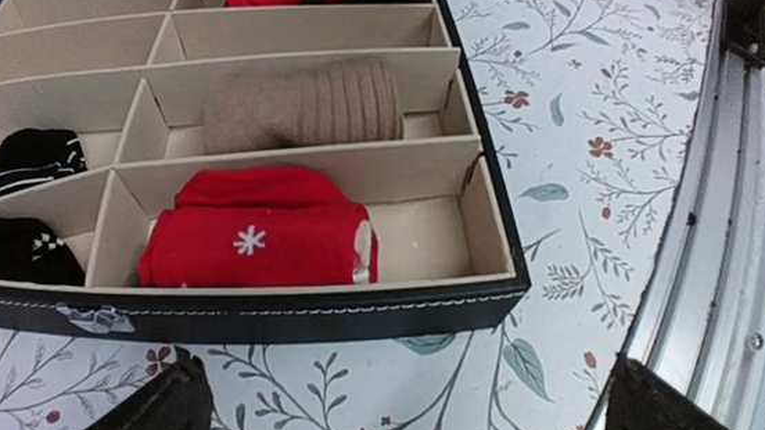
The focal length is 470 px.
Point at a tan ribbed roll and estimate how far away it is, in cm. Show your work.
Pixel: (340, 103)
Edges: (205, 114), (397, 98)
Size in pixels = √((397 − 205)² + (114 − 98)²) = 193 px
Actual size ≈ 8.5 cm
Depth = focal length × actual size / size in pixels = 470 × 8.5 / 193 = 20.7 cm
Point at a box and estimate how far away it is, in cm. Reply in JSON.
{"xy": [111, 38], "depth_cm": 25.4}
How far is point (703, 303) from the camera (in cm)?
21.7
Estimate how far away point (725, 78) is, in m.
0.35
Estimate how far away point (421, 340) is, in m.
0.20
